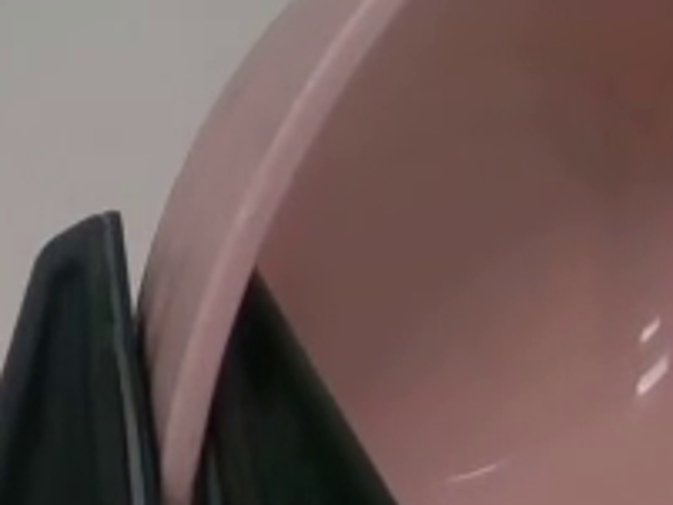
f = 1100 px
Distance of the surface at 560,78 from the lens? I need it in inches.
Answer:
5.4 in.
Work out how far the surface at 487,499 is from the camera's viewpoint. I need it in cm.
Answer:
15.4 cm.
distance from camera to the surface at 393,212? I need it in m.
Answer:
0.134 m.
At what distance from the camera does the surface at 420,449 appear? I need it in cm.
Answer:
14.9 cm.
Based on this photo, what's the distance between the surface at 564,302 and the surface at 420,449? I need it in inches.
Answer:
1.1 in.
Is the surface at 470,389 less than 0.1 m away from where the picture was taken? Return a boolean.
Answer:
False
